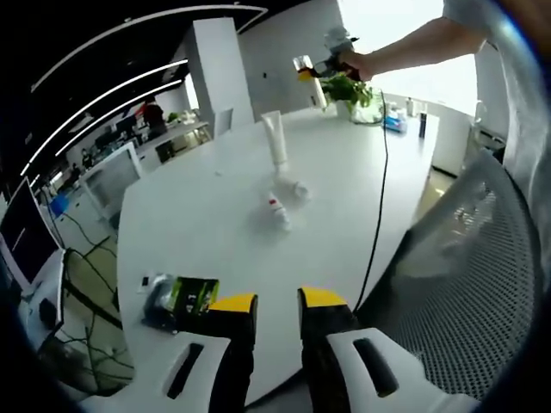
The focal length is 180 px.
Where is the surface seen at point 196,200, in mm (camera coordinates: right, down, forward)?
(-244, -19, 504)

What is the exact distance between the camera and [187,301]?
249 millimetres

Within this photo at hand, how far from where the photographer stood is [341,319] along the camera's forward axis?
70 mm

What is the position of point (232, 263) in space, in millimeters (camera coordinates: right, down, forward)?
(-83, 102, 307)

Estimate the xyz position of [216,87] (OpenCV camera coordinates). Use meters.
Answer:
(-0.967, -1.844, 2.277)

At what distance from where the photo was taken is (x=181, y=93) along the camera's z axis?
425.4 centimetres

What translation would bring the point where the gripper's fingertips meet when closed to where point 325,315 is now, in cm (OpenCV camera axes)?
(2.5, 0.2, -4.9)

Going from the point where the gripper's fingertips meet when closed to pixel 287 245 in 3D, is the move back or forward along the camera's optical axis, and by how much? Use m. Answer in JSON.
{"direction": "forward", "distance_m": 0.196}

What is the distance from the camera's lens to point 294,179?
49.9cm

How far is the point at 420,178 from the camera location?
407 millimetres

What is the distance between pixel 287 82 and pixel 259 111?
38.27 inches

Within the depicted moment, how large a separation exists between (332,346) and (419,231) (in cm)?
31.3

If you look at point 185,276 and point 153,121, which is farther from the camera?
point 153,121

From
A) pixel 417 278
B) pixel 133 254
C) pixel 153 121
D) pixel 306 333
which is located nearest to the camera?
pixel 306 333

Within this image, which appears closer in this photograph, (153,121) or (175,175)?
(175,175)

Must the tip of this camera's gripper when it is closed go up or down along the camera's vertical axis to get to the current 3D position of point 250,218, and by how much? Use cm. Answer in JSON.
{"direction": "up", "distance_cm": 2.5}

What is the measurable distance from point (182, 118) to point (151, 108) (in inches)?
52.17

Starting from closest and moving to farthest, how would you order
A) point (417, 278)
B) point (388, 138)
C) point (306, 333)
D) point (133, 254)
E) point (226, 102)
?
point (306, 333) < point (417, 278) < point (133, 254) < point (388, 138) < point (226, 102)

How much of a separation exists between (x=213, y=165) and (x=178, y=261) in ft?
1.554

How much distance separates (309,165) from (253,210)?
0.795 ft

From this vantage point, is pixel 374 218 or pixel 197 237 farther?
pixel 197 237

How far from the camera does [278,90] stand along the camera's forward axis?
111.03 inches

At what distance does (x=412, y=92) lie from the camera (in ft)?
4.740

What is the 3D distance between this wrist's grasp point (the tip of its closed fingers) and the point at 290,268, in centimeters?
16.6

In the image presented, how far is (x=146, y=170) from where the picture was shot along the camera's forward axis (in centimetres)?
178.7

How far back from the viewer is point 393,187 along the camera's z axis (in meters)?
0.396

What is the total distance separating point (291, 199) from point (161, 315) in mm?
371
